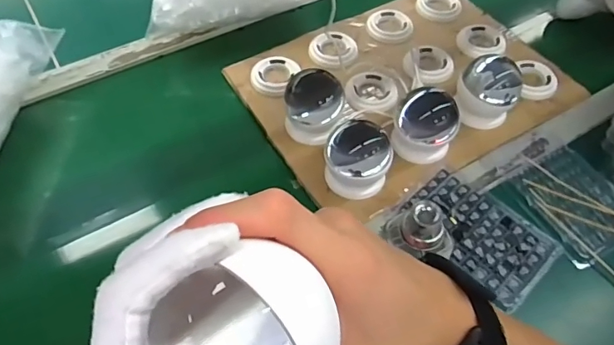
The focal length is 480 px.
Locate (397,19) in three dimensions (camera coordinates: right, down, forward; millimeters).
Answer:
(145, -245, 771)

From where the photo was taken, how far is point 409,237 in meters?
0.45

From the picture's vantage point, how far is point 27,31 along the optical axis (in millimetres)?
649

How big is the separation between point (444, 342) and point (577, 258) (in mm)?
378

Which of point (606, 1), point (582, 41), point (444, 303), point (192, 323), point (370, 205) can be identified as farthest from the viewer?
point (582, 41)

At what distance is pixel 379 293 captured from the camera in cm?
21.2

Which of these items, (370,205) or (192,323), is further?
(370,205)

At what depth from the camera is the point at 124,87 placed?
29.28 inches

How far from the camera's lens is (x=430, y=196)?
1.895ft

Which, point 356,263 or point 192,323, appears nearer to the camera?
point 192,323

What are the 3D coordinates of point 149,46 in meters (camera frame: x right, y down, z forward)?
(-0.240, -0.193, 0.735)

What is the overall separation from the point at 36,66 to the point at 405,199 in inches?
20.18

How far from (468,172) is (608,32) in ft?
1.40

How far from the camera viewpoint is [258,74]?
69.2cm

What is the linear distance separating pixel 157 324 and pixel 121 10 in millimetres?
1048

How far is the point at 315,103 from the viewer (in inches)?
23.26

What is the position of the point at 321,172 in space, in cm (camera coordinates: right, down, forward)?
(1.9, 0.0, 60.0)

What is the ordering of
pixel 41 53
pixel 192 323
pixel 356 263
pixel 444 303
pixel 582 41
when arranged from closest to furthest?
pixel 192 323 → pixel 356 263 → pixel 444 303 → pixel 41 53 → pixel 582 41

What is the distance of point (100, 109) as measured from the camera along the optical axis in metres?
0.75

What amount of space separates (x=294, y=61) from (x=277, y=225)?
0.55 metres

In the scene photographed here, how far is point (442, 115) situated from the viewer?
0.58 metres

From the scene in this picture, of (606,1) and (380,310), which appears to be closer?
(380,310)

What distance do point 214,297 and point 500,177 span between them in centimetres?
50.1
